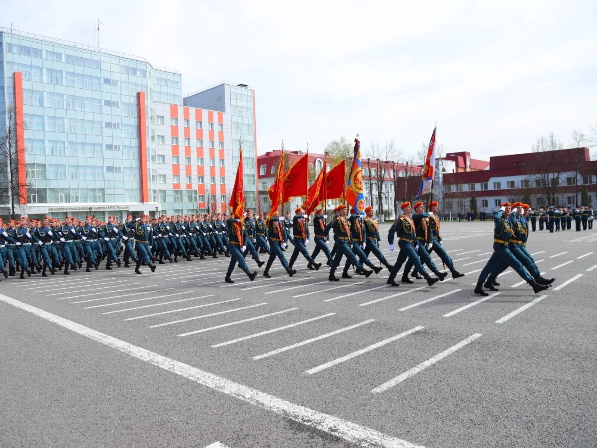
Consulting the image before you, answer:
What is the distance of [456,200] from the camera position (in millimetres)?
74390

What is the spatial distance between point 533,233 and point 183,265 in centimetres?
2415

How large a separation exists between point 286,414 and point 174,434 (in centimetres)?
93

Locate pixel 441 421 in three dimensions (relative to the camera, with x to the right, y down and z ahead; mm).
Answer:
(1144, 1579, 3804)

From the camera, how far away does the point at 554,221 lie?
3452 cm

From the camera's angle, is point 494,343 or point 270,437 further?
point 494,343

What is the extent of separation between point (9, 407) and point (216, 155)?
6264 cm

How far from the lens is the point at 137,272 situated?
1501cm

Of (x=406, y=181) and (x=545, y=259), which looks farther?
(x=406, y=181)

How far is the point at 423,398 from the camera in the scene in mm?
4257

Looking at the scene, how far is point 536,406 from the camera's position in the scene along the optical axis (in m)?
4.06

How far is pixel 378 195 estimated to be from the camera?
6608 cm

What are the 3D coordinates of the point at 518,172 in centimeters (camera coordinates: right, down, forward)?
(3366, -789, 7309)

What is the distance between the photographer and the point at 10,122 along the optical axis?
129 feet

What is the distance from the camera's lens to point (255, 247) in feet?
51.3

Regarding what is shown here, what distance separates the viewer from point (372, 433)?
143 inches

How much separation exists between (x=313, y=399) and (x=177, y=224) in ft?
53.5

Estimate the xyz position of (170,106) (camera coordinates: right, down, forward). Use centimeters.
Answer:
(-1646, -1510, 6008)

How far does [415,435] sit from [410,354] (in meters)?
2.02

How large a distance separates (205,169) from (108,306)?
5601cm

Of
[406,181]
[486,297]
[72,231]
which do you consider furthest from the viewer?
[406,181]

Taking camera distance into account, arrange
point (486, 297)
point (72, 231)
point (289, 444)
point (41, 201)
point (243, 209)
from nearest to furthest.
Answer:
point (289, 444), point (486, 297), point (243, 209), point (72, 231), point (41, 201)

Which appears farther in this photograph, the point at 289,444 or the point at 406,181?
the point at 406,181
